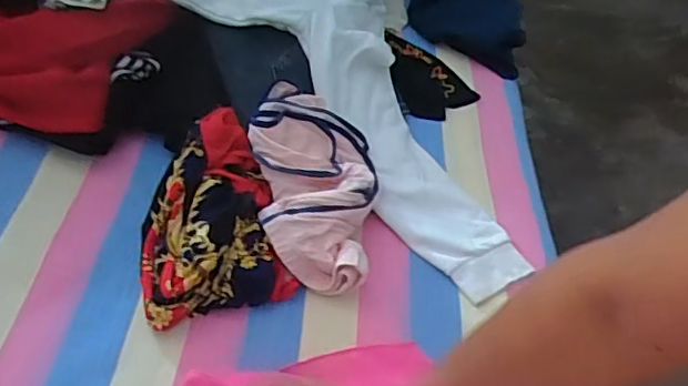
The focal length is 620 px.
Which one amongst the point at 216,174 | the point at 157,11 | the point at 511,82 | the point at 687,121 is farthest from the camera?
the point at 687,121

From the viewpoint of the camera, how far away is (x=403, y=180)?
2.424 feet

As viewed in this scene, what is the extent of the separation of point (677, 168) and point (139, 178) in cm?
137.0

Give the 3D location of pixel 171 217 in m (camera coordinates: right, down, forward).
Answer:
(-0.180, 0.026, 0.646)

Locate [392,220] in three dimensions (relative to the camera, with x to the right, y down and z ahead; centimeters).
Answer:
(5.5, 3.1, 71.1)

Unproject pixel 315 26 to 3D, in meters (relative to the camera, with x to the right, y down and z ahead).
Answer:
(-0.035, -0.206, 0.764)

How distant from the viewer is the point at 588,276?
34.1 cm

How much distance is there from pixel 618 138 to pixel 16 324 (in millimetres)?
1545

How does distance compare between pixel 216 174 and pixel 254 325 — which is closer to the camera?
pixel 254 325

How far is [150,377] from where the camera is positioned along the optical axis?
1.830 feet

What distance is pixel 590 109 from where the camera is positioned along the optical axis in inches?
68.15

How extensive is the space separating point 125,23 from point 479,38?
548 millimetres

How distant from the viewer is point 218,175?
0.68 m

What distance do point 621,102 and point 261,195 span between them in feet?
4.62

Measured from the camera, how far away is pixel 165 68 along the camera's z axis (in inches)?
30.30

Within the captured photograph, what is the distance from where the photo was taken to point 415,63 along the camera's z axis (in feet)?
2.96

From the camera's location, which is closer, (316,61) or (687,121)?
(316,61)

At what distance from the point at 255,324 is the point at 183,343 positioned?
0.07m

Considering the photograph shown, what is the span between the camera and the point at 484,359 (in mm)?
375

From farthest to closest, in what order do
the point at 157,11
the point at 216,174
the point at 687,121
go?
the point at 687,121 > the point at 157,11 > the point at 216,174

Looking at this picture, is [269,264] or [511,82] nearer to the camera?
[269,264]

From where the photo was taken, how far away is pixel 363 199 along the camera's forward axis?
0.66 m

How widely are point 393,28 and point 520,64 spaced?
0.97m
